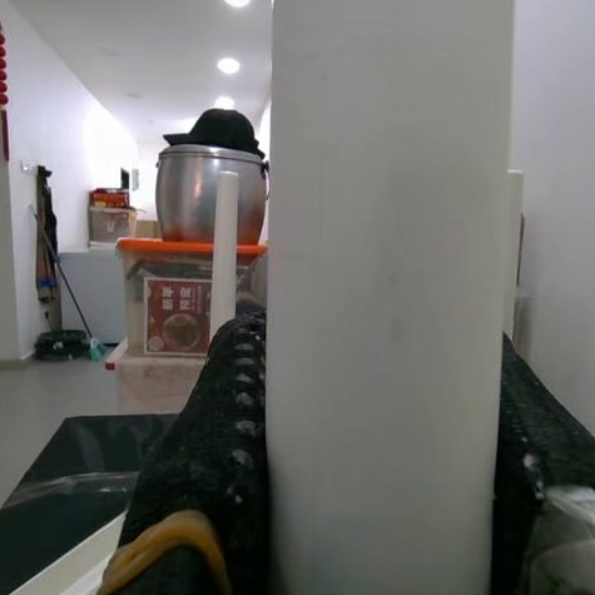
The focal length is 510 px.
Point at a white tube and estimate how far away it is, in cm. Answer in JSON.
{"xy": [392, 90], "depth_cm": 5.8}
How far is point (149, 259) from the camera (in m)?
1.22
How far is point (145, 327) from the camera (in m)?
1.23
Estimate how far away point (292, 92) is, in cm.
6.2
